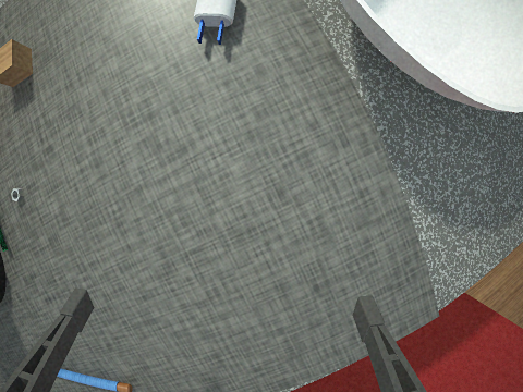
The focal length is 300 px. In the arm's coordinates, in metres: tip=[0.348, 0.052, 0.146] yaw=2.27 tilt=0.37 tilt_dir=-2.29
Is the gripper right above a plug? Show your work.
Plug: pixel (214, 15)
Spot straight below the gripper: (236, 254)
Gap right in the image ≈ -0.013 m
Gap up in the image ≈ 0.146 m
Image right, in the arm's axes = (cos(yaw), sin(yaw)) = (cos(2.27), sin(2.27)) = (-0.644, 0.765)
Image up, in the arm's axes = (-sin(yaw), cos(yaw)) = (-0.765, -0.644)
Move = gap right * image right + gap up * image up = -0.013 * (-0.644, 0.765) + 0.146 * (-0.765, -0.644) = (-0.103, -0.104) m
Goal = tip + move = (0.348, 0.052) + (-0.103, -0.104) = (0.245, -0.052) m
Distance to move = sqrt((-0.103)^2 + (-0.104)^2) = 0.146 m
Lined up (within 0.02 m)? 0.146 >= 0.02, so no
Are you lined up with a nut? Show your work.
Nut: pixel (17, 196)
Spot straight below the gripper: (236, 254)
Gap right in the image ≈ -0.173 m
Gap up in the image ≈ 0.034 m
Image right, in the arm's axes = (cos(yaw), sin(yaw)) = (cos(2.27), sin(2.27)) = (-0.644, 0.765)
Image up, in the arm's axes = (-sin(yaw), cos(yaw)) = (-0.765, -0.644)
Move = gap right * image right + gap up * image up = -0.173 * (-0.644, 0.765) + 0.034 * (-0.765, -0.644) = (0.085, -0.154) m
Goal = tip + move = (0.348, 0.052) + (0.085, -0.154) = (0.433, -0.102) m
Distance to move = sqrt(0.085^2 + (-0.154)^2) = 0.176 m
Lined up (within 0.02 m)? 0.176 >= 0.02, so no
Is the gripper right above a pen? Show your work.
Pen: pixel (95, 381)
Spot straight below the gripper: (236, 254)
Gap right in the image ≈ -0.117 m
Gap up in the image ≈ -0.117 m
Image right, in the arm's axes = (cos(yaw), sin(yaw)) = (cos(2.27), sin(2.27)) = (-0.644, 0.765)
Image up, in the arm's axes = (-sin(yaw), cos(yaw)) = (-0.765, -0.644)
Move = gap right * image right + gap up * image up = -0.117 * (-0.644, 0.765) + (-0.117) * (-0.765, -0.644) = (0.165, -0.014) m
Goal = tip + move = (0.348, 0.052) + (0.165, -0.014) = (0.513, 0.038) m
Distance to move = sqrt(0.165^2 + (-0.014)^2) = 0.166 m
Lined up (within 0.02 m)? 0.166 >= 0.02, so no
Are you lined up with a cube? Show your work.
Cube: pixel (12, 63)
Spot straight below the gripper: (236, 254)
Gap right in the image ≈ -0.168 m
Gap up in the image ≈ 0.135 m
Image right, in the arm's axes = (cos(yaw), sin(yaw)) = (cos(2.27), sin(2.27)) = (-0.644, 0.765)
Image up, in the arm's axes = (-sin(yaw), cos(yaw)) = (-0.765, -0.644)
Move = gap right * image right + gap up * image up = -0.168 * (-0.644, 0.765) + 0.135 * (-0.765, -0.644) = (0.005, -0.215) m
Goal = tip + move = (0.348, 0.052) + (0.005, -0.215) = (0.353, -0.163) m
Distance to move = sqrt(0.005^2 + (-0.215)^2) = 0.215 m
Lined up (within 0.02 m)? 0.215 >= 0.02, so no
